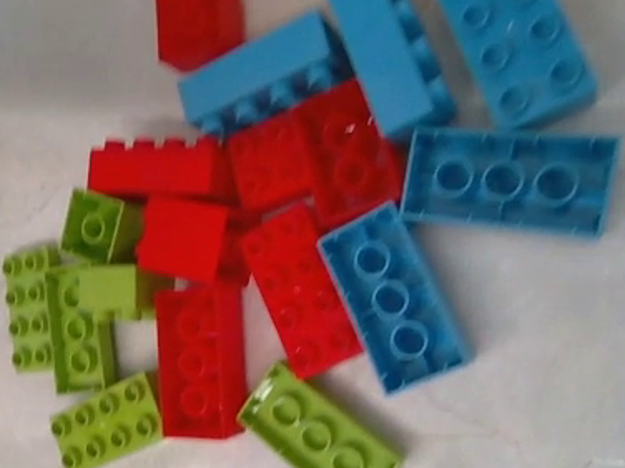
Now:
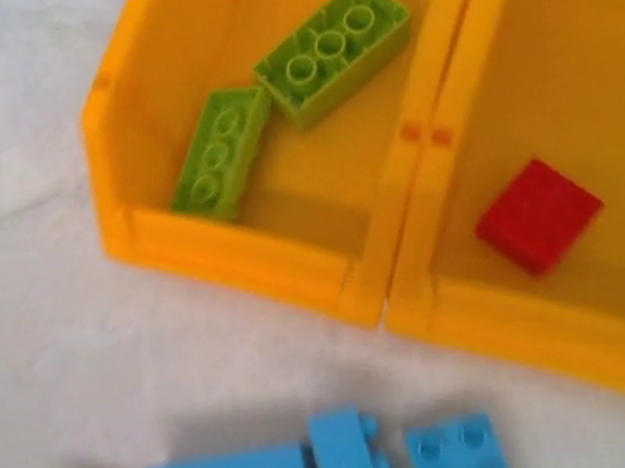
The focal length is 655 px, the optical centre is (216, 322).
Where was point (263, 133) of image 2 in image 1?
out of view
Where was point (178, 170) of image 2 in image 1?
out of view
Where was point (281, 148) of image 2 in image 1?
out of view
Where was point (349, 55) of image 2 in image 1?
out of view
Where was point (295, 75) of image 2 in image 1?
out of view
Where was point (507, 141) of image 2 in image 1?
out of view
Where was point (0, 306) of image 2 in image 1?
[53, 2]
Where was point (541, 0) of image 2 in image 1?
out of view
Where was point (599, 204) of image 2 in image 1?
out of view
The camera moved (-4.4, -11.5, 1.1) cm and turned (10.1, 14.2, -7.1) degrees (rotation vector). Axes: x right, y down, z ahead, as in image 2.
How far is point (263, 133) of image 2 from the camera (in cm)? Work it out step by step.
Same point in image 1: out of view, so can't triangulate
Depth by eye ≈ 30.2 cm
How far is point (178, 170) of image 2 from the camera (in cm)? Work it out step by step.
Same point in image 1: out of view, so can't triangulate
Depth by eye ≈ 30.2 cm
